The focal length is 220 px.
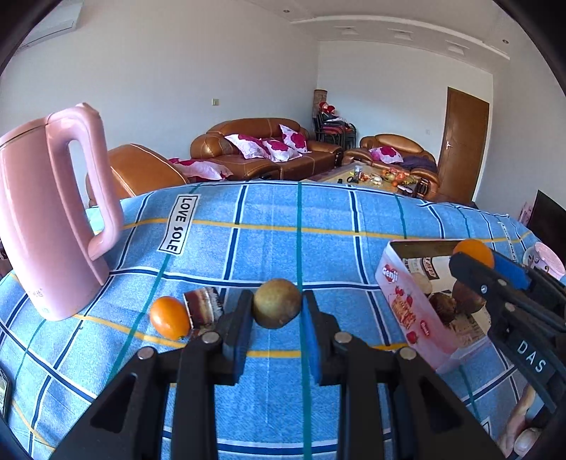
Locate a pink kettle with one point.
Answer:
[46,219]

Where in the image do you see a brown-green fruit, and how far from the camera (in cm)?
[277, 308], 10.7 cm

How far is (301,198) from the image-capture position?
29.4 centimetres

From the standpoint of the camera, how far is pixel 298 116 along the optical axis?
3.471 metres

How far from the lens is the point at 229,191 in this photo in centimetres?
29.8

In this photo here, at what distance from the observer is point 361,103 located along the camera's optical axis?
3.310m

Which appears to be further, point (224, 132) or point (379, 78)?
point (379, 78)

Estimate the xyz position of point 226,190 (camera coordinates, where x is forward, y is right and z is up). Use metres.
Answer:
(0.300, -0.072, 0.074)

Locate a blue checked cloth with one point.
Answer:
(269, 248)

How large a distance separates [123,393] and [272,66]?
371.9cm

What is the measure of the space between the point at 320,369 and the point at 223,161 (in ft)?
6.779

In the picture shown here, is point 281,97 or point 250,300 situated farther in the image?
point 281,97

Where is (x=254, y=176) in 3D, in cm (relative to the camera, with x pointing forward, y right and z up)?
(182.7, -19.0, 57.7)

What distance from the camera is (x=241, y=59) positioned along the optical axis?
2096 mm

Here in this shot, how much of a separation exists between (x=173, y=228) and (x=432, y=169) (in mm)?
3582

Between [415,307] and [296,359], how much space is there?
0.114 metres

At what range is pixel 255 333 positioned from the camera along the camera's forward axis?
0.576 ft

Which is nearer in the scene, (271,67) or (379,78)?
(271,67)

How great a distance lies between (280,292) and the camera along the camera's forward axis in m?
0.110

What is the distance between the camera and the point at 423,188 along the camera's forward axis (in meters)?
2.511
